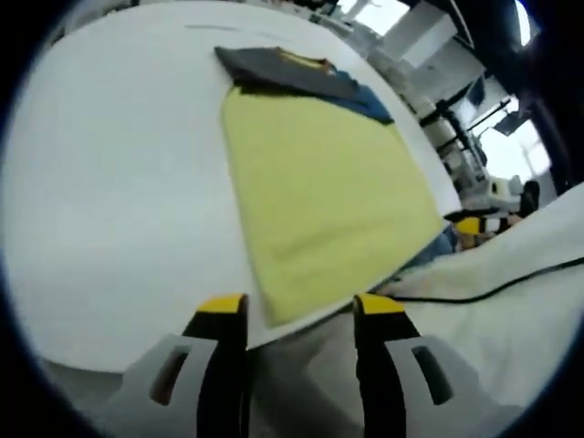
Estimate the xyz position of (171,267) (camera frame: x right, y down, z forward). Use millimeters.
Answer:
(-85, 35, 105)

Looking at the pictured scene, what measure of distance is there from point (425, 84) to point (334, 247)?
511.8cm

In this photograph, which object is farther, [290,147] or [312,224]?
[290,147]

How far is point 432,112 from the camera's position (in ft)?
2.092

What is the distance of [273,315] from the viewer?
12.5 cm

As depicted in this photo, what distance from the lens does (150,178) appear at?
0.380 feet

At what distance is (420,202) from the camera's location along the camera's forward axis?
0.297 metres

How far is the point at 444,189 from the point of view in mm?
415

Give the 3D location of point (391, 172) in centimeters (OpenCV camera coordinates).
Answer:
(14.7, -6.9, 28.0)

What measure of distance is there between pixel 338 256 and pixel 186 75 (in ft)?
0.923

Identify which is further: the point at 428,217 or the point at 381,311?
the point at 428,217

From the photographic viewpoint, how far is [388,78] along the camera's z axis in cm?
250.1

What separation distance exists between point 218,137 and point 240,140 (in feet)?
0.071

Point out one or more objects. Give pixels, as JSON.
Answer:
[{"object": "black cable", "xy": [512, 282]}]

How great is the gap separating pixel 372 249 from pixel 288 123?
170mm

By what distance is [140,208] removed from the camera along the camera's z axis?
0.348ft

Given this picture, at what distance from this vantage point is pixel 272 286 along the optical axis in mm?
134

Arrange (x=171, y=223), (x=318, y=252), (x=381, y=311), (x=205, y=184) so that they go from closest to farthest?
(x=381, y=311) < (x=171, y=223) < (x=205, y=184) < (x=318, y=252)
